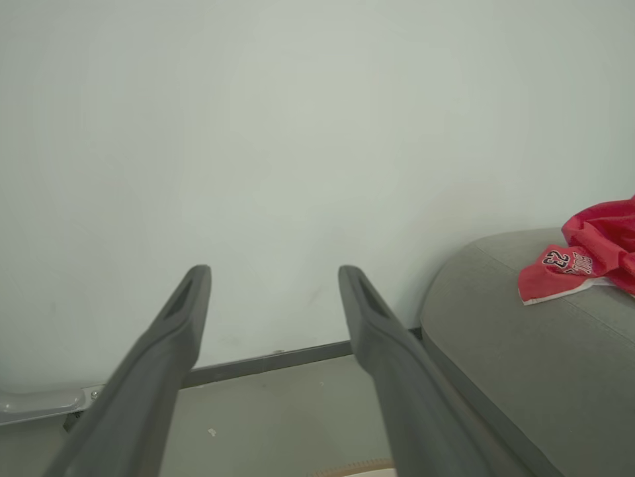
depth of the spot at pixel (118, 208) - 44.0cm
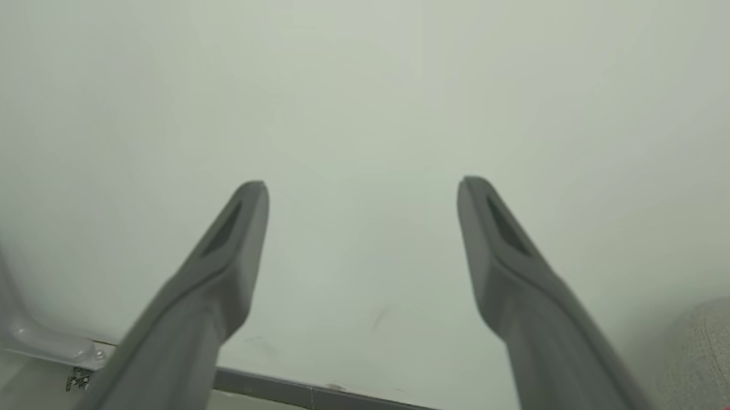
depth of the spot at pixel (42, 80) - 54.7cm
